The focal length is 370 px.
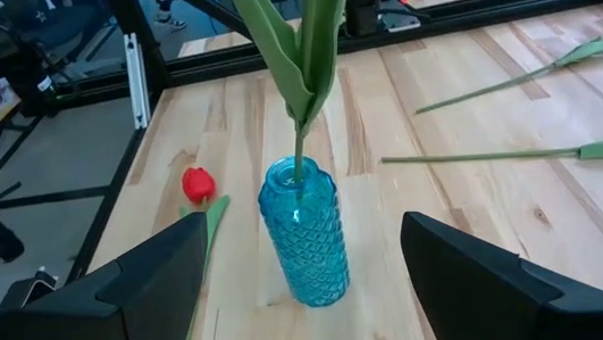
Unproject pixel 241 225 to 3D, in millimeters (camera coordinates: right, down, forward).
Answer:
(-64, 59, 387)

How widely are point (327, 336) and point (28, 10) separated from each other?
2.883 meters

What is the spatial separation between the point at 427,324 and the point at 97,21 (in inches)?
127.71

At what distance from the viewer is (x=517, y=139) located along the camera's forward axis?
41.2 centimetres

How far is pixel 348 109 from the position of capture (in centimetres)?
50.1

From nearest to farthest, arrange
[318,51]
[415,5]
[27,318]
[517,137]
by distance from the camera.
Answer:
[27,318], [318,51], [517,137], [415,5]

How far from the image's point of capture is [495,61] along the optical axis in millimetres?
521

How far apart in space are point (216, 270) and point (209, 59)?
0.433 m

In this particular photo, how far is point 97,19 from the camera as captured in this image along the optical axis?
8.914 feet

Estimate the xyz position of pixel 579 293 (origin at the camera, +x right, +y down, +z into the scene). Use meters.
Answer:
(0.047, 0.021, 0.065)

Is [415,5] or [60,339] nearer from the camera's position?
[60,339]

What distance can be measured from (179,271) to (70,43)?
285.8 cm

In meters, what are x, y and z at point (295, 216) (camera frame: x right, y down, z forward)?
(-0.004, 0.030, 0.238)

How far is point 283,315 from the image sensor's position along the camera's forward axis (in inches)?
12.24

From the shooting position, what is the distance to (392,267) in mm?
327

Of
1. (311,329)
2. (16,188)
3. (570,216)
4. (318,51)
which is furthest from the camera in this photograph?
(16,188)

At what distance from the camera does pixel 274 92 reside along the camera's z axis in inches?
22.25

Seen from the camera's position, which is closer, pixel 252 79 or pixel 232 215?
pixel 232 215

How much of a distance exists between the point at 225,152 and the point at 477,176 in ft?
0.970

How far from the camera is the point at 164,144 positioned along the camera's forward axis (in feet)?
1.693

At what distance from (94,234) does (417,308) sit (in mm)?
350

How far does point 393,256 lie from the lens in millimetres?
335

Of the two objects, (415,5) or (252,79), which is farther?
(415,5)
